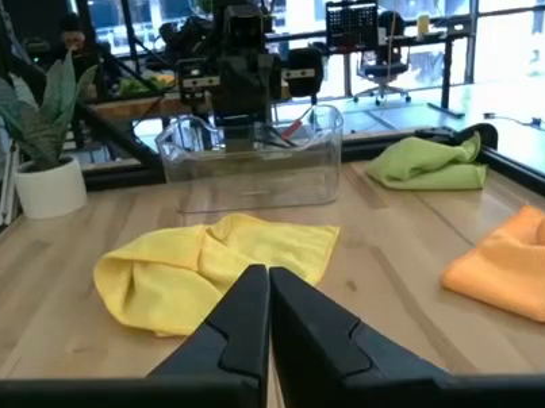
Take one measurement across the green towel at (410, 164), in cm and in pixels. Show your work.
True size ~ 15.0 cm
Edge pixels: (368, 167), (472, 161)
Size in pixels = sqrt((472 - 368)**2 + (167 - 161)**2) = 104 px
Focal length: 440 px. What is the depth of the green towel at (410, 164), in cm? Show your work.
Distance from the camera = focal length * true size / size in pixels = 440 * 15.0 / 104 = 63.5 cm
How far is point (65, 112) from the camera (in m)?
0.640
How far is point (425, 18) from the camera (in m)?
3.608
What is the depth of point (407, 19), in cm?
365.8
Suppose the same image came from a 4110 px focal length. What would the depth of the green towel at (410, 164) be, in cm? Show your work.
Distance from the camera = focal length * true size / size in pixels = 4110 * 15.0 / 104 = 592.8 cm
